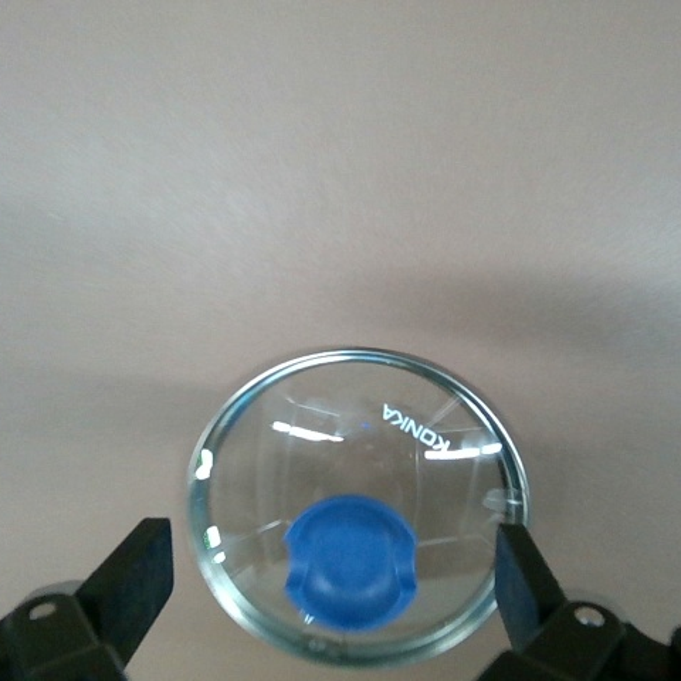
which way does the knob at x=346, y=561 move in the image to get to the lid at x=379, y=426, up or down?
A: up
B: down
A
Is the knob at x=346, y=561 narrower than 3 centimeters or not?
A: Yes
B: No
B
